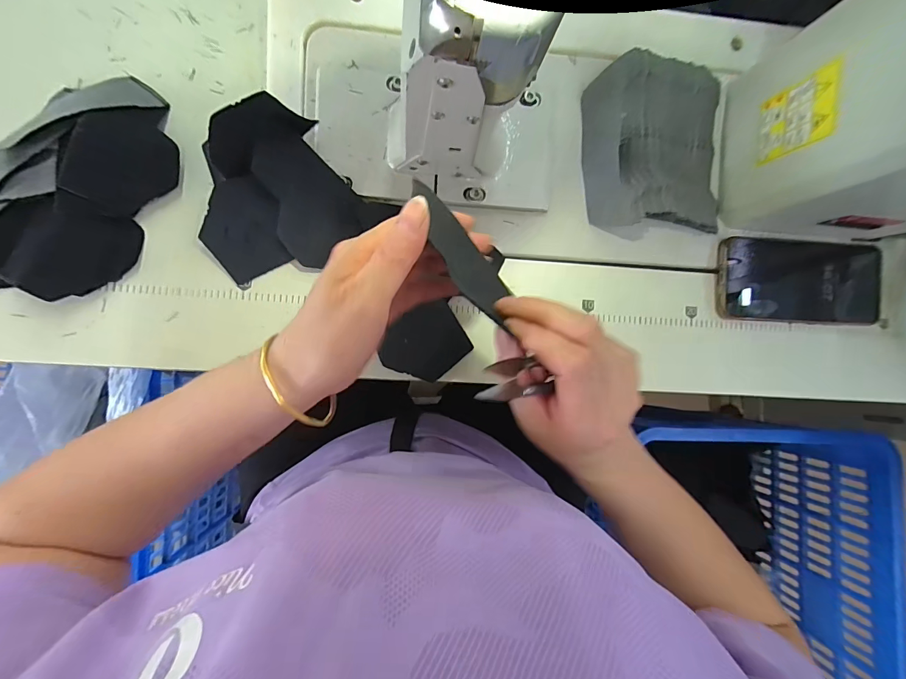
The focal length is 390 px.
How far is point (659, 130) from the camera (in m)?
0.327
